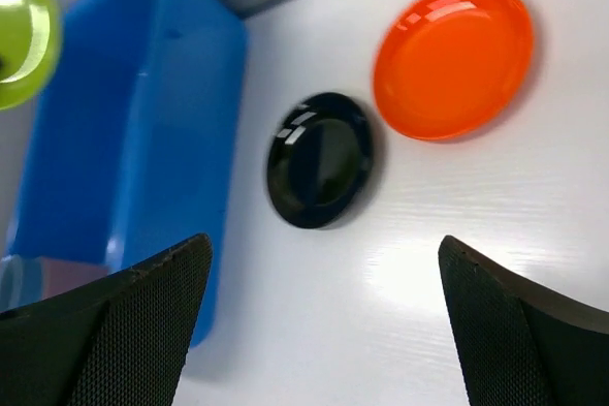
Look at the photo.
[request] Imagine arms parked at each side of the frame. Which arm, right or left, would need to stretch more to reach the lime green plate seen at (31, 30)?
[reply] Right.
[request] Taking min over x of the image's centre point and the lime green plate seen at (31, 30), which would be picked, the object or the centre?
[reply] The object.
